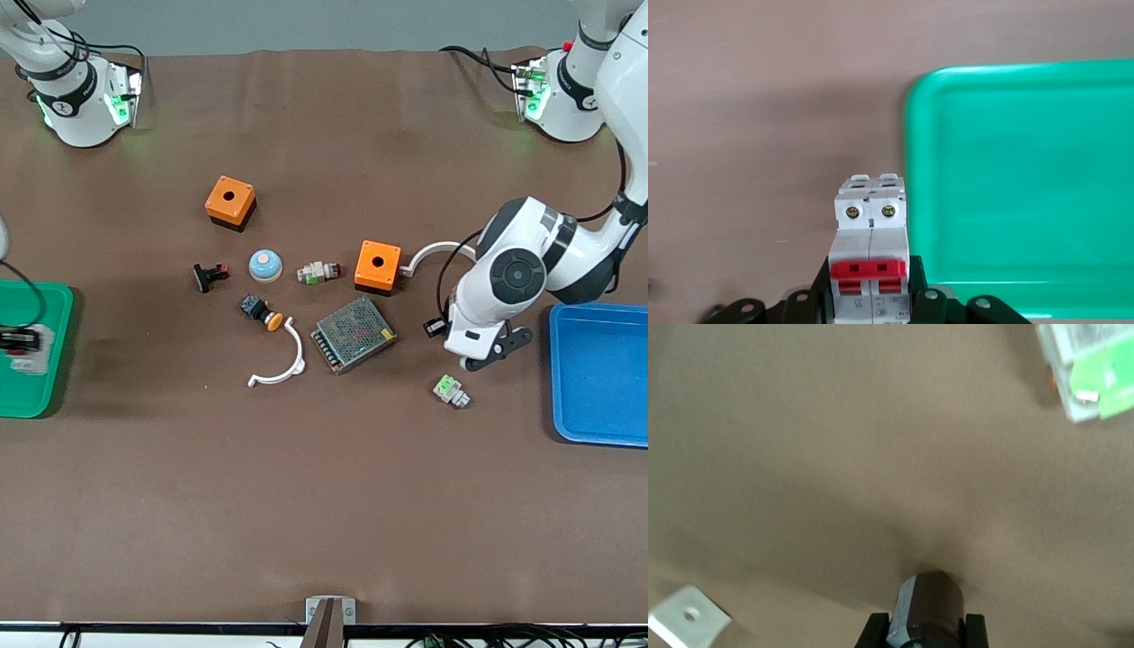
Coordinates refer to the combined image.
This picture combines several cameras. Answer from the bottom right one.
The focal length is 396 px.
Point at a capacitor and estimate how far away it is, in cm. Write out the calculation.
Pixel: (924, 631)
Opposite edges: (887, 632), (964, 632)
Span in pixels = 964 - 887 = 77 px
Actual span ≈ 2.8 cm
Distance = focal length · actual span / span in pixels = 396 · 2.8 / 77 = 14.4 cm
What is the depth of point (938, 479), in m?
0.16
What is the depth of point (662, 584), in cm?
18.6
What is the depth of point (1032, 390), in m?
0.15
